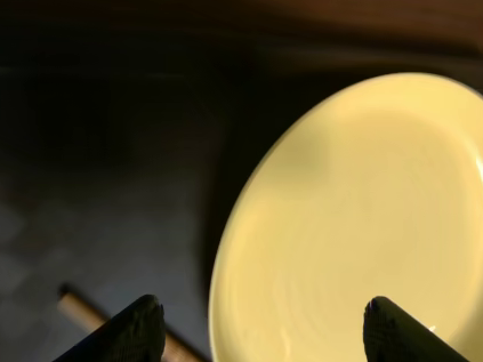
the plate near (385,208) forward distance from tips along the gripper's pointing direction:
3.7 in
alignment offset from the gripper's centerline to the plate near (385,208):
right: 2.5 in / down: 0.8 in
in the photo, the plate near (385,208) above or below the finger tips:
above
